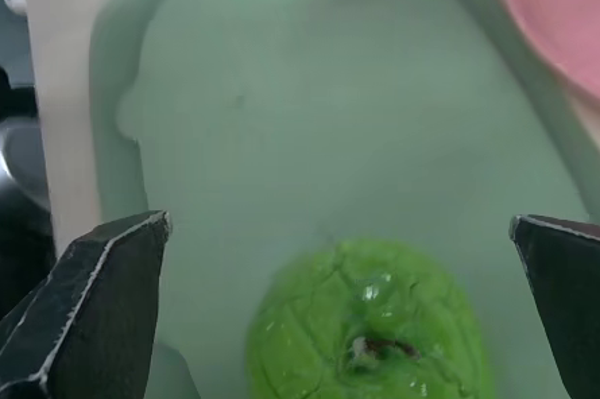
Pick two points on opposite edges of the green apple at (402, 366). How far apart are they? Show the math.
True size: about 6.7 cm
Edge pixels: (247, 366), (487, 366)
Size in pixels = 487 - 247 = 240 px
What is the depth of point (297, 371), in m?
0.141
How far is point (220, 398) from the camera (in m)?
0.185
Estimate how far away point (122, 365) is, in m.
0.073
